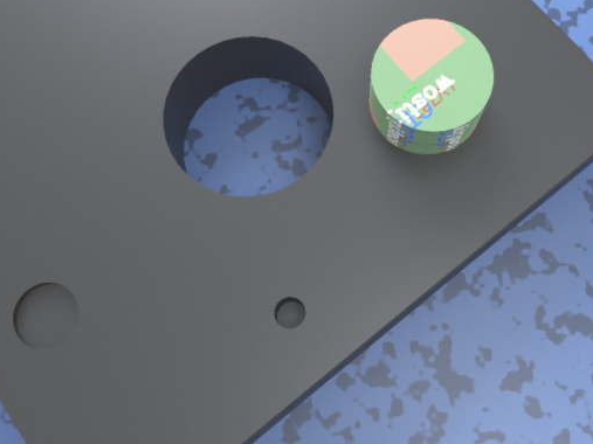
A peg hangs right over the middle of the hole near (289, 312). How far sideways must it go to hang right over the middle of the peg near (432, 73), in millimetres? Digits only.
79
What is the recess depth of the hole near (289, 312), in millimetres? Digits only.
11
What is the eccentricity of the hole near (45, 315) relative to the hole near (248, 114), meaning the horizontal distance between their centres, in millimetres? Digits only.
87
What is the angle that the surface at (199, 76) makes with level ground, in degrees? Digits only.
90
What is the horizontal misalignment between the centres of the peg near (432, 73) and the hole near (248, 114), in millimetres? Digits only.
57
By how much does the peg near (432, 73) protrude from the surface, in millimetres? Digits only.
22
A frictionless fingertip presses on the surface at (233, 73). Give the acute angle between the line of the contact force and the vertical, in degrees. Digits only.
90
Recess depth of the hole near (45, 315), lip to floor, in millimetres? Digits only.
3
